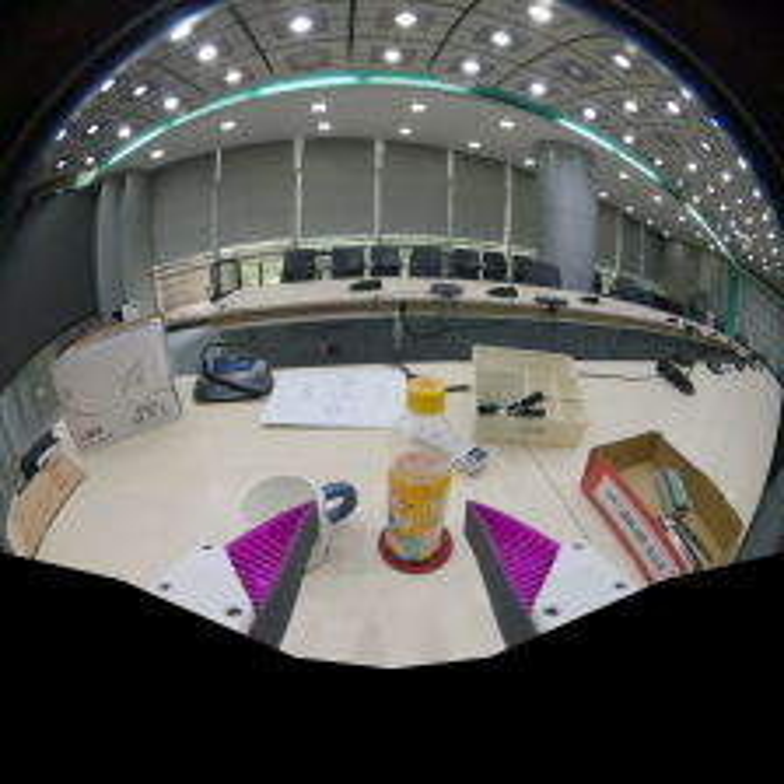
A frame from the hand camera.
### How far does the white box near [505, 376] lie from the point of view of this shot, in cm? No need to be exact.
about 55 cm

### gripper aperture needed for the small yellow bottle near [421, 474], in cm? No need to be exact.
about 5 cm

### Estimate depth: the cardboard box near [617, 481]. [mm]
about 317 mm

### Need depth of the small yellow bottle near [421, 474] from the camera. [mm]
about 246 mm

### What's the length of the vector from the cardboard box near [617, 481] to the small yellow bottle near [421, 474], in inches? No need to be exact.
about 12 in

